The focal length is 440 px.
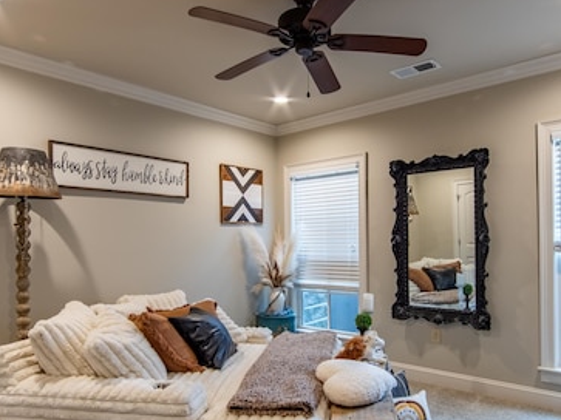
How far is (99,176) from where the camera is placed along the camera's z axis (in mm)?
3512

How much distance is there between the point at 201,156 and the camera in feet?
14.1

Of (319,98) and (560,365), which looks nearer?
(560,365)

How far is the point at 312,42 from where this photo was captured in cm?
234

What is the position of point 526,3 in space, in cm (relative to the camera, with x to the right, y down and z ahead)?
(139, -116, 256)

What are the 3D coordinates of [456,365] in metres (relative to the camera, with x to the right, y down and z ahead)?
(1.50, 1.33, 3.63)

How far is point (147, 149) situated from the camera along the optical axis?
3877mm

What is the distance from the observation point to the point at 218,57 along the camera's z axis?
3.23m

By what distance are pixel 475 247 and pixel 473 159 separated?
73 cm

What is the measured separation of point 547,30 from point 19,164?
11.2ft

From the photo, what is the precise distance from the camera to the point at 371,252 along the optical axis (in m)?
4.29

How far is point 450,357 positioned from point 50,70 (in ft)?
12.9

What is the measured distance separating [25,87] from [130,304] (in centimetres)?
174

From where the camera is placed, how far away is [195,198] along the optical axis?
13.8ft

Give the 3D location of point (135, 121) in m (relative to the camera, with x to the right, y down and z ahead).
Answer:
(-1.25, -0.76, 3.83)

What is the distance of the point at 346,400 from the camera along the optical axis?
2.05 m

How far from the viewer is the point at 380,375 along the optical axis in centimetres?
217

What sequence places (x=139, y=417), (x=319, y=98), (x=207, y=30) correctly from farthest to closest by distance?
(x=319, y=98) → (x=207, y=30) → (x=139, y=417)

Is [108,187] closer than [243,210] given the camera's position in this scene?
Yes

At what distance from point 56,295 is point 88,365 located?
1185mm

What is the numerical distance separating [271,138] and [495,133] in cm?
240

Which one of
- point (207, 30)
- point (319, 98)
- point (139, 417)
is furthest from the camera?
point (319, 98)

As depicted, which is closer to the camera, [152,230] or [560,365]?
[560,365]
